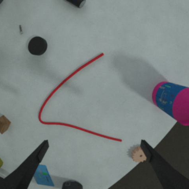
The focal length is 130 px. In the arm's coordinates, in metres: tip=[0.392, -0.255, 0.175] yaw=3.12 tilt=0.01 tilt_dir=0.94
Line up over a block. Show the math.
Block: at (2, 124)
Where the gripper would land: (94, 114)
Gap right in the image ≈ -0.192 m
Gap up in the image ≈ -0.023 m
Image right, in the arm's axes = (cos(yaw), sin(yaw)) = (cos(3.12), sin(3.12)) = (-1.000, 0.022)
Image up, in the arm's axes = (-sin(yaw), cos(yaw)) = (-0.022, -1.000)
Move = gap right × image right + gap up × image up = -0.192 × (-1.000, 0.022) + (-0.023) × (-0.022, -1.000) = (0.193, 0.019) m
Goal = tip + move = (0.392, -0.255) + (0.193, 0.019) = (0.585, -0.236) m
Length of the move = √(0.193² + 0.019²) = 0.194 m
Lined up before the move (within 0.02 m)? 0.194 ≥ 0.02, so no
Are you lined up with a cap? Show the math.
Cap: at (37, 46)
Where the gripper would land: (94, 114)
Gap right in the image ≈ -0.098 m
Gap up in the image ≈ 0.122 m
Image right, in the arm's axes = (cos(yaw), sin(yaw)) = (cos(3.12), sin(3.12)) = (-1.000, 0.022)
Image up, in the arm's axes = (-sin(yaw), cos(yaw)) = (-0.022, -1.000)
Move = gap right × image right + gap up × image up = -0.098 × (-1.000, 0.022) + 0.122 × (-0.022, -1.000) = (0.095, -0.124) m
Goal = tip + move = (0.392, -0.255) + (0.095, -0.124) = (0.487, -0.379) m
Length of the move = √(0.095² + (-0.124)²) = 0.156 m
Lined up (within 0.02 m)? 0.156 ≥ 0.02, so no
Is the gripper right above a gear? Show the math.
Gear: at (137, 154)
Where the gripper would land: (94, 114)
Gap right in the image ≈ 0.089 m
Gap up in the image ≈ -0.089 m
Image right, in the arm's axes = (cos(yaw), sin(yaw)) = (cos(3.12), sin(3.12)) = (-1.000, 0.022)
Image up, in the arm's axes = (-sin(yaw), cos(yaw)) = (-0.022, -1.000)
Move = gap right × image right + gap up × image up = 0.089 × (-1.000, 0.022) + (-0.089) × (-0.022, -1.000) = (-0.087, 0.091) m
Goal = tip + move = (0.392, -0.255) + (-0.087, 0.091) = (0.305, -0.164) m
Length of the move = √((-0.087)² + 0.091²) = 0.126 m
Lined up (within 0.02 m)? 0.126 ≥ 0.02, so no
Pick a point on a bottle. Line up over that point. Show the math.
Bottle: at (184, 104)
Where the gripper would land: (94, 114)
Gap right in the image ≈ 0.110 m
Gap up in the image ≈ 0.044 m
Image right, in the arm's axes = (cos(yaw), sin(yaw)) = (cos(3.12), sin(3.12)) = (-1.000, 0.022)
Image up, in the arm's axes = (-sin(yaw), cos(yaw)) = (-0.022, -1.000)
Move = gap right × image right + gap up × image up = 0.110 × (-1.000, 0.022) + 0.044 × (-0.022, -1.000) = (-0.111, -0.042) m
Goal = tip + move = (0.392, -0.255) + (-0.111, -0.042) = (0.281, -0.297) m
Length of the move = √((-0.111)² + (-0.042)²) = 0.119 m
Lined up before the move (within 0.02 m)? 0.119 ≥ 0.02, so no
